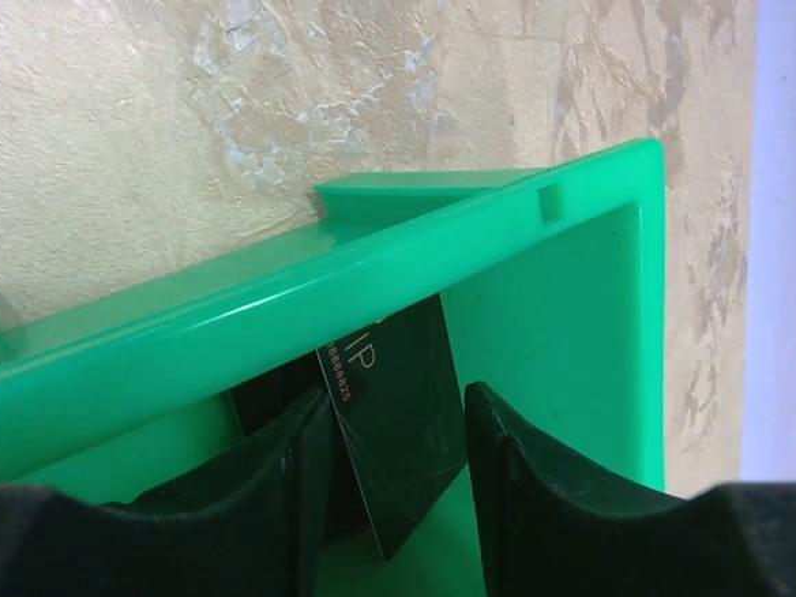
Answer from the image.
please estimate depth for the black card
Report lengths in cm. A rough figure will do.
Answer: About 16 cm.
